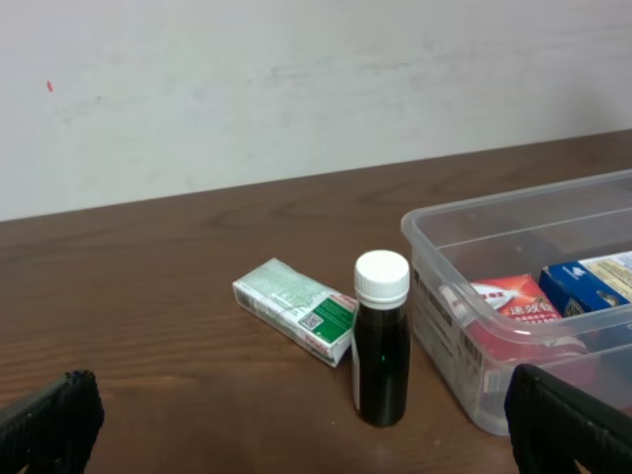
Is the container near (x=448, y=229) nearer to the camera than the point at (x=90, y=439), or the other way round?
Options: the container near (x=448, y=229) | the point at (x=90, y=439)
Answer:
the point at (x=90, y=439)
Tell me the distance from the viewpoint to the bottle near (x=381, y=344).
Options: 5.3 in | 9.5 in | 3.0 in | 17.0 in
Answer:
9.5 in
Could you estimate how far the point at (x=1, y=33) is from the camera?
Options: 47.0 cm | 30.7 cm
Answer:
47.0 cm
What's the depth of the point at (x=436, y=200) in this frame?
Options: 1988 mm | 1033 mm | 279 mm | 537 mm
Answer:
537 mm
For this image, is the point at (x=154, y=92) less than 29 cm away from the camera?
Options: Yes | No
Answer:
No
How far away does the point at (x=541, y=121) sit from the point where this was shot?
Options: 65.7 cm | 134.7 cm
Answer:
65.7 cm
